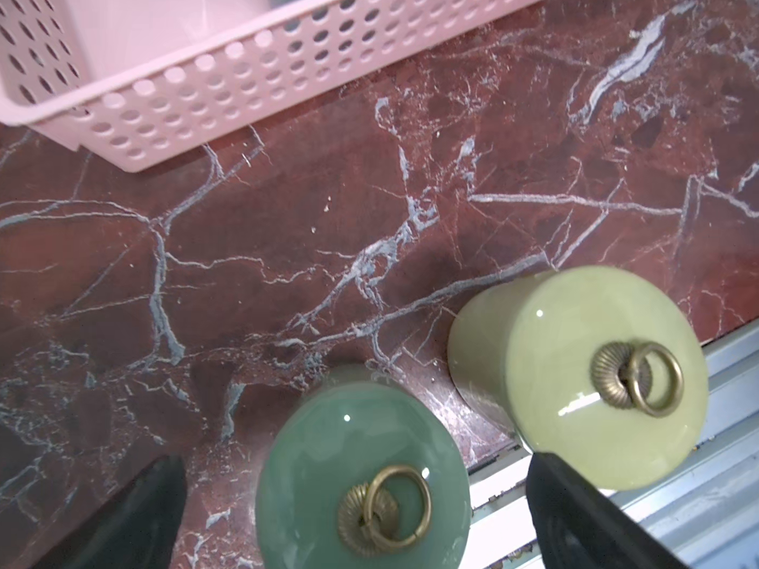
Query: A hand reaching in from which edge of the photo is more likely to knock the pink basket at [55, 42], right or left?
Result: Left.
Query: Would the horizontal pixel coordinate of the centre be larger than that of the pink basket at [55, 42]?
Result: Yes.
